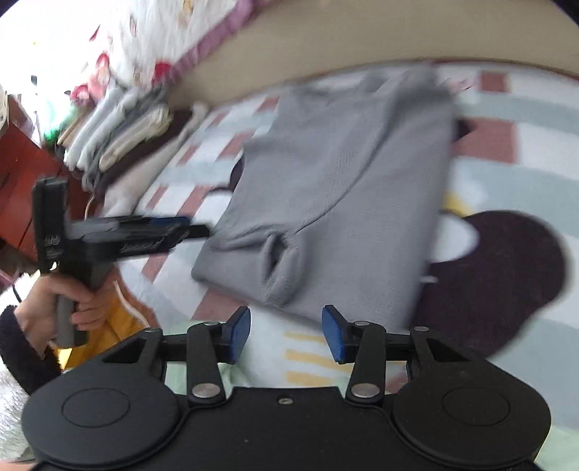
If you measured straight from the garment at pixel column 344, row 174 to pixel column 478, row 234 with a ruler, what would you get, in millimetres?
about 129 millimeters
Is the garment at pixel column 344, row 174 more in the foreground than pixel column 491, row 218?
no
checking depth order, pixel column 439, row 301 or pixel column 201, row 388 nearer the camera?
pixel column 201, row 388
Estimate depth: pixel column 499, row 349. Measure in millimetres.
about 113 millimeters
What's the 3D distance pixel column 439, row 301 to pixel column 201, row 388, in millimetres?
about 155 millimeters
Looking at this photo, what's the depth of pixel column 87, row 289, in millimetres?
about 203 millimeters
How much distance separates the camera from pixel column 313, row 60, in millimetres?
about 402 millimeters
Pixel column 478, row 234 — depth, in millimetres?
about 155 millimeters
